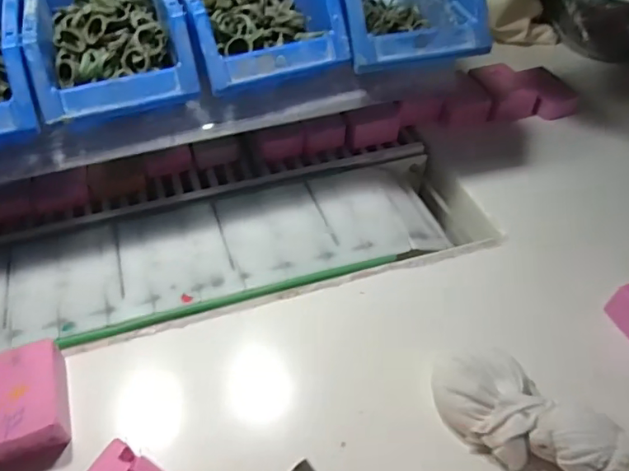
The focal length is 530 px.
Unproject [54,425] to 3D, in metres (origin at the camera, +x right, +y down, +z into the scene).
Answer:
(-0.173, 0.126, 0.343)

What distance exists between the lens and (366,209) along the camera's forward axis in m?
0.51

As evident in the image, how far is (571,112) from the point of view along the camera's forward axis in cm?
63.6

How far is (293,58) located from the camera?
432 mm

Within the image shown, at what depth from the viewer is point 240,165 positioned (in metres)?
0.55

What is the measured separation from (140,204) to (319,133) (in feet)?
0.66

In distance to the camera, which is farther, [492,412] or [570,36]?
[570,36]

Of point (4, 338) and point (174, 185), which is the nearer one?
point (4, 338)

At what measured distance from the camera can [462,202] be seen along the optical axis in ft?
1.80

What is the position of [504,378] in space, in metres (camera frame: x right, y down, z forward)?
(0.130, 0.098, 0.390)

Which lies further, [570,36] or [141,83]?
[570,36]

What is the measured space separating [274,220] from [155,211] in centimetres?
11.8

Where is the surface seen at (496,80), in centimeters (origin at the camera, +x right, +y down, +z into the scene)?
(20.8, -18.0, 62.5)

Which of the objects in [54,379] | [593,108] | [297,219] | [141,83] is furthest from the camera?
[593,108]

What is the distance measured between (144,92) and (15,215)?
21.3 cm

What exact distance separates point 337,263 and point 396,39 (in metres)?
0.20

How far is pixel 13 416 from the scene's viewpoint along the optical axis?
0.34 m

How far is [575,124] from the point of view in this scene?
0.63m

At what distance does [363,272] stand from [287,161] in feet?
0.53

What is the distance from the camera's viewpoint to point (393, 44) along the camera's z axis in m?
0.44

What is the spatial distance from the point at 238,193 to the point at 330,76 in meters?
0.14

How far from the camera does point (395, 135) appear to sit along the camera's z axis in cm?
58.1

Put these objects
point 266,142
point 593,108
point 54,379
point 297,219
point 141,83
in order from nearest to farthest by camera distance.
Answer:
point 54,379
point 141,83
point 297,219
point 266,142
point 593,108
